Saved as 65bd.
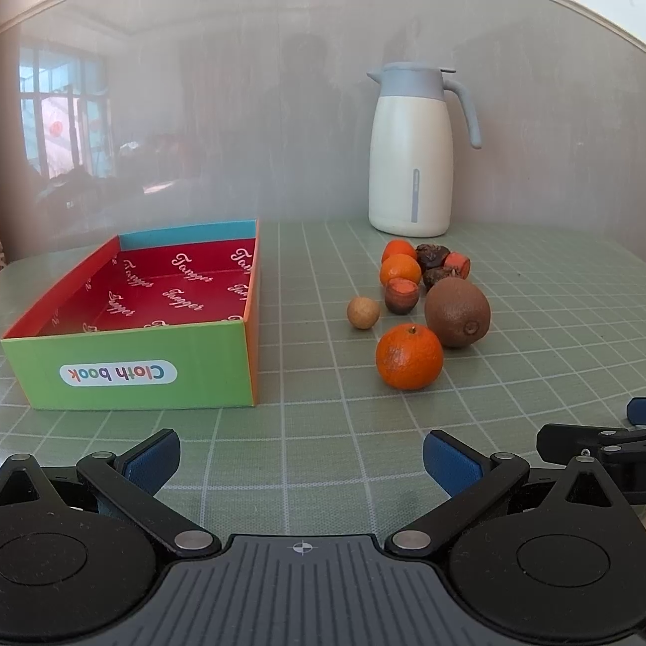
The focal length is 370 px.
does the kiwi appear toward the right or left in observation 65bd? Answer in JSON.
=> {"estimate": "right"}
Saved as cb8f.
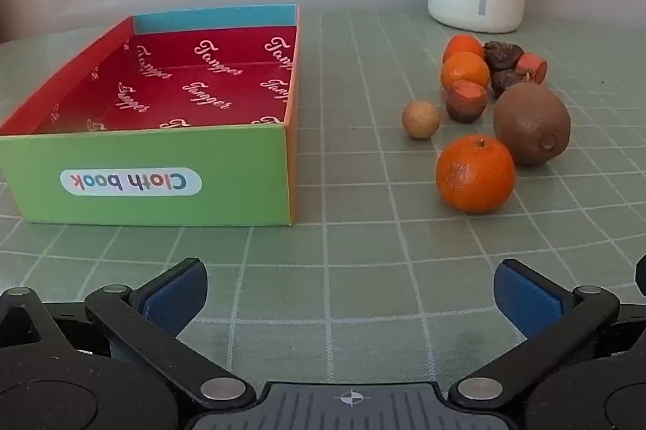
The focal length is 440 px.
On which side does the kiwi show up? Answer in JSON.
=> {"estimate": "right"}
